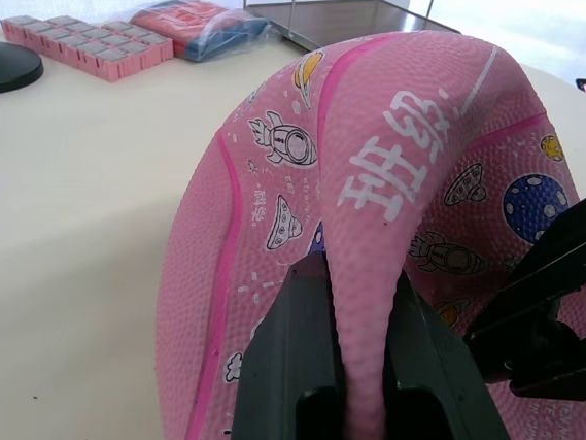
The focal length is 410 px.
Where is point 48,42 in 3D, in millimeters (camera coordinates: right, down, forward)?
(-236, -172, 398)

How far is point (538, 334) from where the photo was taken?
0.112 meters

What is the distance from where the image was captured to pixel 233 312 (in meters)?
0.107

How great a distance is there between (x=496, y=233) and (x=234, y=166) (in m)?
0.086

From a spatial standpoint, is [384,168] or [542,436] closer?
[384,168]

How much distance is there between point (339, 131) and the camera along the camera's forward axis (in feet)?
0.231

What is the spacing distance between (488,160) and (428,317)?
3.10 inches

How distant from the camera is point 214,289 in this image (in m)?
0.112

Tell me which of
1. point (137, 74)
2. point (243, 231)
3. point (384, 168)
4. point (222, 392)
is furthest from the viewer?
point (137, 74)

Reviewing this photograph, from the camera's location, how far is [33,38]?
1.320 ft

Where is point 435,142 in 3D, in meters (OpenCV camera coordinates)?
(0.024, -0.013, 0.069)

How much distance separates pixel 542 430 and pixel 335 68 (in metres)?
0.120

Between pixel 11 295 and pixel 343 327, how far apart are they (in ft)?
0.618

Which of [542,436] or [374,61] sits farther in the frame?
[542,436]

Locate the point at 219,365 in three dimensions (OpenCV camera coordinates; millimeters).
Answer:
(-18, 36, 100)

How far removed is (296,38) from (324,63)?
1.473ft

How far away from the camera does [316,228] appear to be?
0.112 m

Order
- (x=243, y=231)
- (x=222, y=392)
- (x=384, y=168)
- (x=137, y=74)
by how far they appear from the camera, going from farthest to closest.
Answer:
(x=137, y=74) > (x=243, y=231) > (x=222, y=392) > (x=384, y=168)

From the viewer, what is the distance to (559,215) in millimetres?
109

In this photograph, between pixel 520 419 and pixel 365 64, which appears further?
pixel 520 419

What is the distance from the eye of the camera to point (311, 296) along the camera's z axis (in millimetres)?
69

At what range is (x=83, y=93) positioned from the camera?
358 mm

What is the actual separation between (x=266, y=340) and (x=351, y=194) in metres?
0.026
